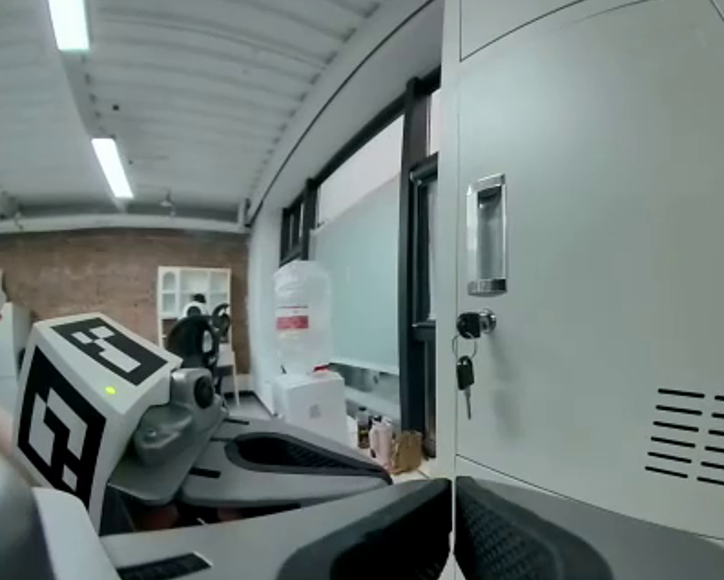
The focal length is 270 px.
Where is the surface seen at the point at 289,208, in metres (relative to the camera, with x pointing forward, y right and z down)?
(3.968, -1.015, -1.109)

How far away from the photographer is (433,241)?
142.5cm

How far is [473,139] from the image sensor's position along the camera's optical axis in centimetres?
25.5

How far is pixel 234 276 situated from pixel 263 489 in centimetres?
488.0

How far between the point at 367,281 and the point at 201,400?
182.9 cm

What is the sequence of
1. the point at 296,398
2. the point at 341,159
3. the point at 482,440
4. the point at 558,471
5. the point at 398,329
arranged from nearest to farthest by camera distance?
the point at 558,471
the point at 482,440
the point at 296,398
the point at 398,329
the point at 341,159

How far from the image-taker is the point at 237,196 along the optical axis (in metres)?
4.287

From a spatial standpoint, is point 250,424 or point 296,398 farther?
point 296,398

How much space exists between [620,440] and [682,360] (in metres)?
0.069

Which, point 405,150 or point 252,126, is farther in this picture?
point 252,126

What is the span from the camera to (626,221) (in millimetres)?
127

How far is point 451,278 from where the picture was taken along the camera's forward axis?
0.867 feet

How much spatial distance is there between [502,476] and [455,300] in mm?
175

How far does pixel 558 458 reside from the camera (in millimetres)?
145

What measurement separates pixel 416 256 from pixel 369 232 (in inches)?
24.50

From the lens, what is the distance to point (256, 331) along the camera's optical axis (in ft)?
13.120

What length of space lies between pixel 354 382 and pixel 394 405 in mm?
589

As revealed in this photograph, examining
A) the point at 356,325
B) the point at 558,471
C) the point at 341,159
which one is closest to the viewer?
the point at 558,471

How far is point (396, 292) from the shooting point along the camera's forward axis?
5.438 ft

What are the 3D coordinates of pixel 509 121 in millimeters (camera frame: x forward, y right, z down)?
(218, 122, -163)

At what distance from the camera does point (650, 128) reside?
0.369ft

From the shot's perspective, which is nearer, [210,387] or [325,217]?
[210,387]

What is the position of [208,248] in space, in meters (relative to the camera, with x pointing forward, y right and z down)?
(4.447, -2.410, -0.681)
